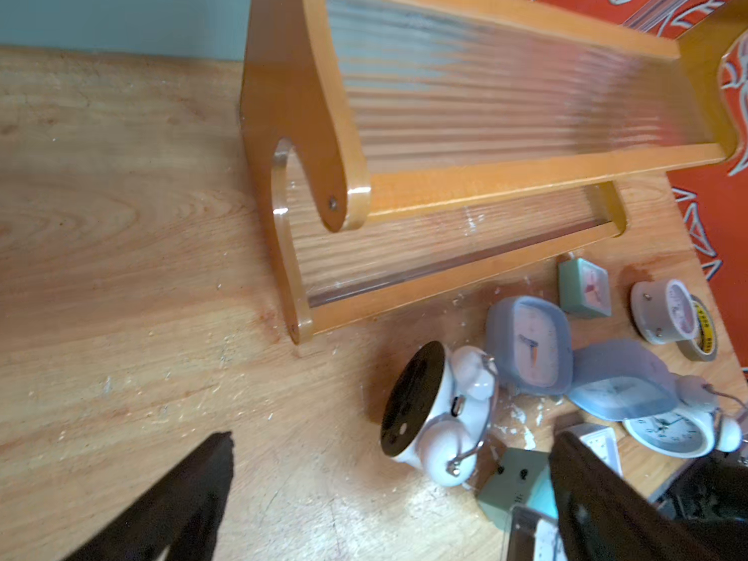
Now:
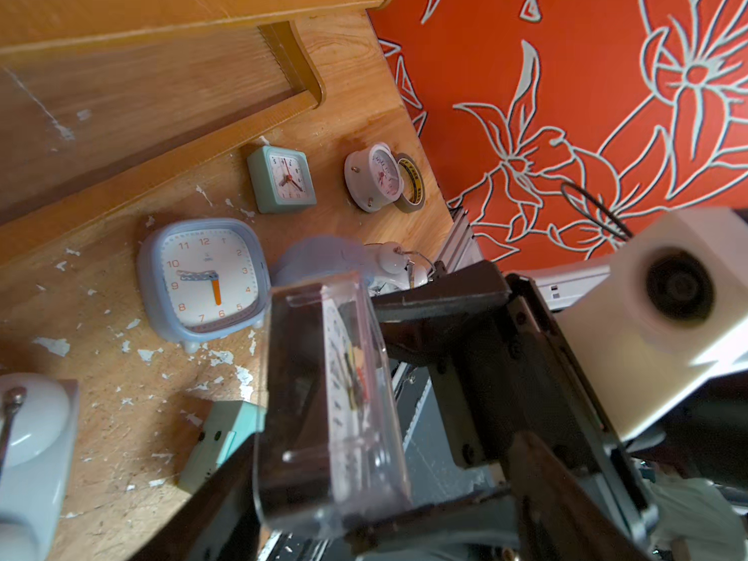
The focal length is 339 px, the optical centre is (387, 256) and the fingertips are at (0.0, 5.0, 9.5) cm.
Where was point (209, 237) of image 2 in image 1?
[535, 313]
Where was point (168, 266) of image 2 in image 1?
[515, 323]
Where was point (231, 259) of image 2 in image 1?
[545, 336]
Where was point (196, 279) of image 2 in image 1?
[522, 341]
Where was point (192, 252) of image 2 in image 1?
[524, 320]
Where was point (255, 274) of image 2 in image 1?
[558, 355]
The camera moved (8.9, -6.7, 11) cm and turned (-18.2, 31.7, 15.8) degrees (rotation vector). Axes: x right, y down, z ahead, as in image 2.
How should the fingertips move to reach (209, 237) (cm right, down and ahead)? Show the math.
Same point in image 1: (535, 313)
Lens distortion: small
Without the rotation = (535, 313) rotated by (18.2, -31.7, -15.8) degrees = (334, 188)
Shift in x = 334 - 209 = 125 px
Pixels from centre = 334 - 387 = -53 px
Depth = (focal length × move right - pixels from centre × move ahead) / shift = (339 × 8.9 - (-53) × 11) / 125 = (3017.1 - (-583)) / 125 = 3600.1 / 125 = 28.8 cm
Right of the camera = (x - centre x) × depth / focal length = (209 - 387) × 28.8 / 339 = -15.1 cm
Down from the camera = (y - centre y) × depth / focal length = (237 - 256) × 28.8 / 339 = -1.6 cm
From the fingertips = (right, down, depth) - fingertips = (-15.1, -1.6, 28.8) - (0.0, 5.0, 9.5) = (-15.1, -6.6, 19.3) cm
Would the fingertips close on that exact spot? no
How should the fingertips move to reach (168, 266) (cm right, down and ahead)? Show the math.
Same point in image 1: (515, 323)
Lens distortion: small
Without the rotation = (515, 323) rotated by (18.2, -31.7, -15.8) degrees = (319, 202)
Shift in x = 319 - 168 = 151 px
Pixels from centre = 319 - 387 = -68 px
Depth = (focal length × move right - pixels from centre × move ahead) / shift = (339 × 8.9 - (-68) × 11) / 151 = (3017.1 - (-748)) / 151 = 3765.1 / 151 = 24.9 cm
Right of the camera = (x - centre x) × depth / focal length = (168 - 387) × 24.9 / 339 = -16.1 cm
Down from the camera = (y - centre y) × depth / focal length = (266 - 256) × 24.9 / 339 = 0.7 cm
From the fingertips = (right, down, depth) - fingertips = (-16.1, 0.7, 24.9) - (0.0, 5.0, 9.5) = (-16.1, -4.3, 15.4) cm
Would the fingertips close on that exact spot? no
